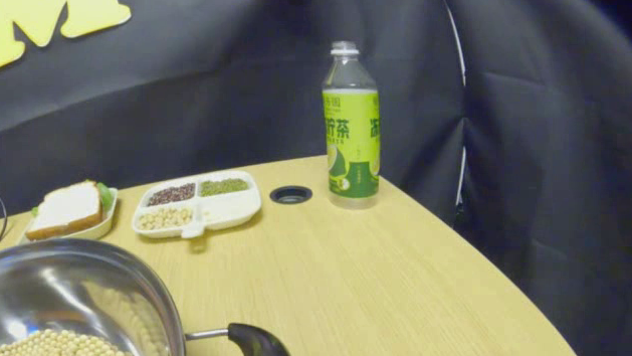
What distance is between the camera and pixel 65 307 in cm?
16.6

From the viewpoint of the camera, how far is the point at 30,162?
1.554 feet

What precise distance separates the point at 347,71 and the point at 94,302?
13.67 inches

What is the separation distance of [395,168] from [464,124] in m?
0.258

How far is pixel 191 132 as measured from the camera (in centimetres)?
60.5

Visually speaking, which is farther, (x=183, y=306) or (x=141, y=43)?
(x=141, y=43)

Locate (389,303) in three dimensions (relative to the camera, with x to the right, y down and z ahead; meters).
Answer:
(0.062, 0.103, 0.228)

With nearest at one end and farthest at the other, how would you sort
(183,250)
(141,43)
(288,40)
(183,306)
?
(183,306) < (183,250) < (141,43) < (288,40)

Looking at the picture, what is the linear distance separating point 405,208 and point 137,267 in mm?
312

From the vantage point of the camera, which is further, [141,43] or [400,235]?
[141,43]

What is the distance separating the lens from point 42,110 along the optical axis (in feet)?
1.534

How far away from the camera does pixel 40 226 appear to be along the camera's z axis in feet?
0.966

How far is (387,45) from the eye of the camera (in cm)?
70.2

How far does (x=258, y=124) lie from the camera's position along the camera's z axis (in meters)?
0.653

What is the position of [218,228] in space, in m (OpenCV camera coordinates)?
(-0.107, 0.063, 0.339)

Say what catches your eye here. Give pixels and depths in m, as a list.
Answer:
- green bottle (351,129): 0.353 m
- pot (4,299): 0.148 m

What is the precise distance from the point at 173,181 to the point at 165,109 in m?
0.216

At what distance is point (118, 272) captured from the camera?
0.530 ft
